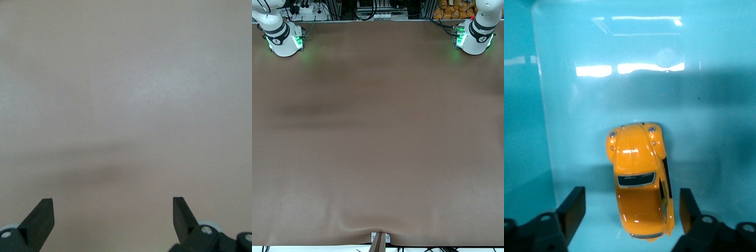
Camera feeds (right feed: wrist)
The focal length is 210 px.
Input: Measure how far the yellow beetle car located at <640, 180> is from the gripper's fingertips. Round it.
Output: approx 2 centimetres
